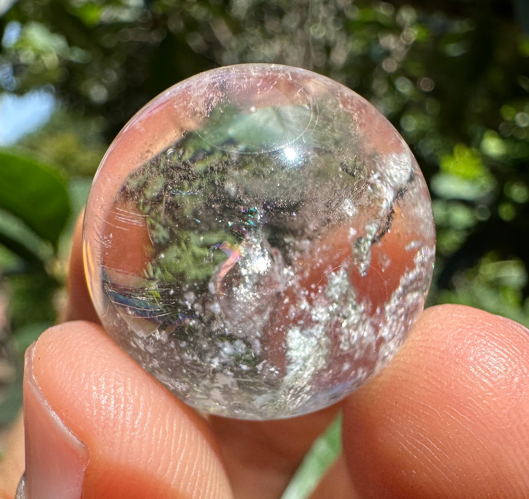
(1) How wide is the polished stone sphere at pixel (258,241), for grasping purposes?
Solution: My estimate is 2.8 cm.
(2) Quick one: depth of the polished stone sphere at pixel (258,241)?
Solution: It's 6.0 cm away.
